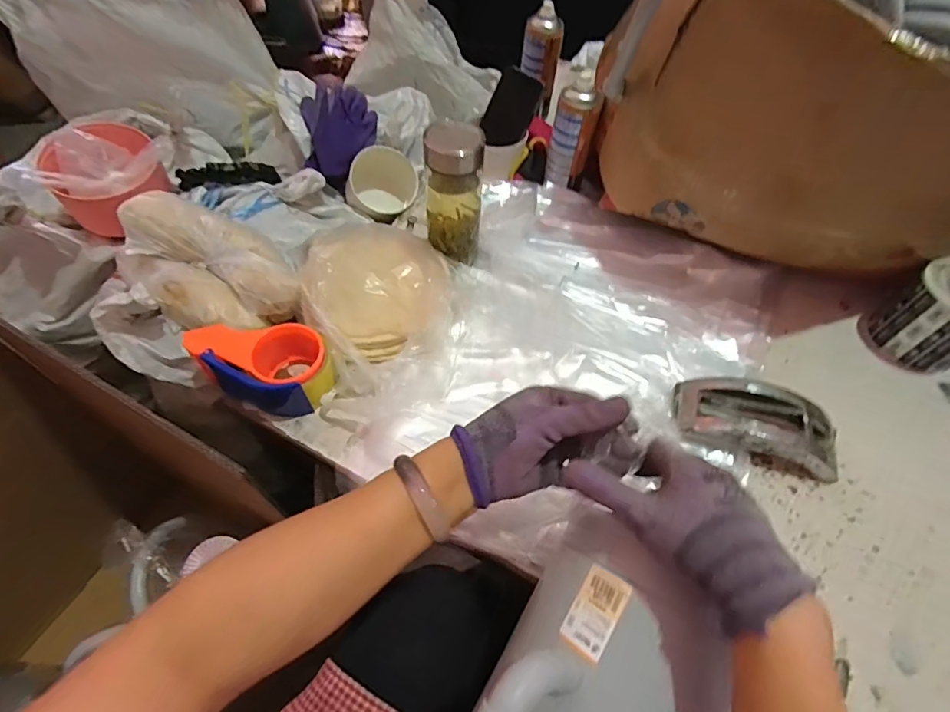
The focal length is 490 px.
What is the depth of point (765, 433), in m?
0.539
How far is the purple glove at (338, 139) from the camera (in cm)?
80.5
